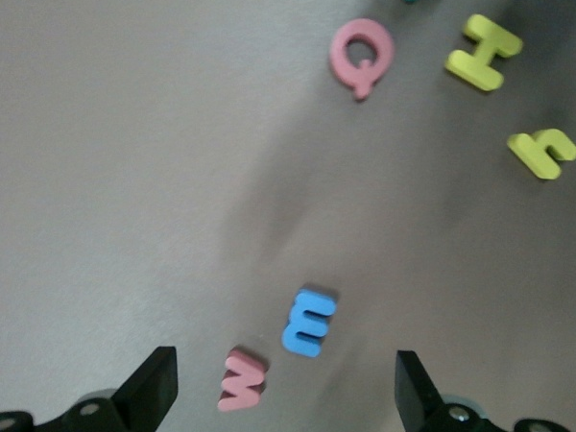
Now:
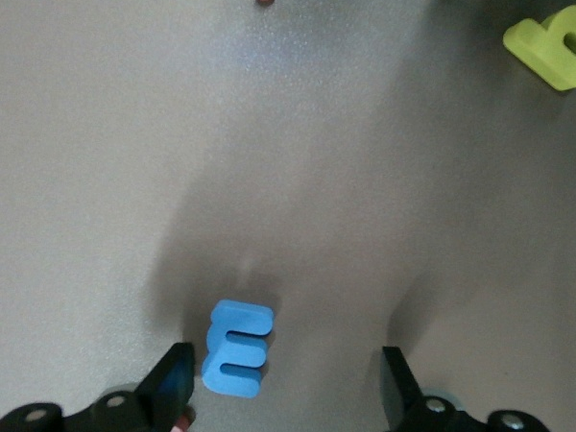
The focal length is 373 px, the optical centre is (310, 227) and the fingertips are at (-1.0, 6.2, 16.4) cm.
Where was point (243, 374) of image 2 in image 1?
[310, 341]
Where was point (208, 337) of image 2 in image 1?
[291, 313]
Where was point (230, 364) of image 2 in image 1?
[303, 332]
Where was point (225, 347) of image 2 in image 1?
[301, 320]
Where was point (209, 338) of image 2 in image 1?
[292, 313]
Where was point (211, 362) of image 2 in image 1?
[290, 329]
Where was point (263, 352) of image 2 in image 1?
[325, 327]
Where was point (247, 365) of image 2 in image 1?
[314, 334]
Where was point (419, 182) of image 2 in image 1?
[441, 227]
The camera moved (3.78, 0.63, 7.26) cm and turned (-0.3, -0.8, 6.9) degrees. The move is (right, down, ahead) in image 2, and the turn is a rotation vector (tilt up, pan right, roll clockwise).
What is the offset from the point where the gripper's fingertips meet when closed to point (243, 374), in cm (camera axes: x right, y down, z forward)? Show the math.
In image 1: (310, 341)
Lens distortion: small
With the camera's turn undone = (310, 341) rotated by (0.3, 0.8, -6.9) degrees = (329, 338)
Shift in x = 329 - 243 = 86 px
Pixels from centre = 329 - 310 = 19 px
Depth = (focal length × move right - pixels from centre × move ahead) / shift = (373 × 3.78 - 19 × 7.26) / 86 = (1409.94 - 137.94) / 86 = 1272 / 86 = 14.8 cm
Right of the camera = (x - centre x) × depth / focal length = (243 - 310) × 14.8 / 373 = -2.7 cm
Down from the camera = (y - centre y) × depth / focal length = (374 - 227) × 14.8 / 373 = 5.8 cm
Offset = (right, down, depth) - fingertips = (-2.7, 5.8, 14.8) - (-1.0, 6.2, 16.4) = (-1.7, -0.4, -1.6) cm
Between the fingers? yes
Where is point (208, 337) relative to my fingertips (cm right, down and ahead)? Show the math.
In image 1: (291, 313)
Lens distortion: small
With the camera's turn undone = (291, 313) rotated by (0.3, 0.8, -6.9) degrees = (307, 312)
Shift in x = 307 - 208 = 99 px
Pixels from centre = 307 - 310 = -3 px
Depth = (focal length × move right - pixels from centre × move ahead) / shift = (373 × 3.78 - (-3) × 7.26) / 99 = (1409.94 - (-21.78)) / 99 = 1431.72 / 99 = 14.5 cm
Right of the camera = (x - centre x) × depth / focal length = (208 - 310) × 14.5 / 373 = -4.0 cm
Down from the camera = (y - centre y) × depth / focal length = (337 - 227) × 14.5 / 373 = 4.3 cm
Offset = (right, down, depth) - fingertips = (-4.0, 4.3, 14.5) - (-1.0, 6.2, 16.4) = (-3.0, -1.9, -1.9) cm
Between the fingers? no
